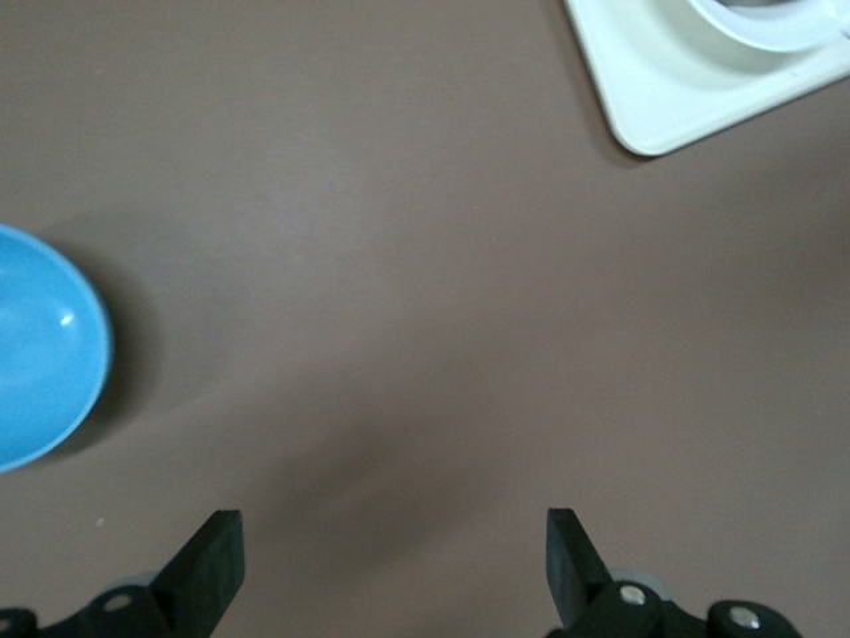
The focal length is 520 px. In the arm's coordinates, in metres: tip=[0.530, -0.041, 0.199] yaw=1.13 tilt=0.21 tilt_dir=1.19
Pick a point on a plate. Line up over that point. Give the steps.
Plate: pixel (55, 322)
Spot straight below the gripper: (354, 394)
Offset right in the picture ≈ -0.178 m
Offset up in the picture ≈ 0.058 m
Picture right, in the arm's axes = (cos(yaw), sin(yaw)) = (cos(1.13), sin(1.13)) = (0.427, 0.904)
Picture up, in the arm's axes = (-sin(yaw), cos(yaw)) = (-0.904, 0.427)
Move = offset right × picture right + offset up × picture up = -0.178 × (0.427, 0.904) + 0.058 × (-0.904, 0.427) = (-0.128, -0.136) m
Target = tip + move = (0.530, -0.041) + (-0.128, -0.136) = (0.402, -0.177) m
Length of the move = √((-0.128)² + (-0.136)²) = 0.187 m
Lined up already (within 0.02 m)? 0.187 ≥ 0.02, so no
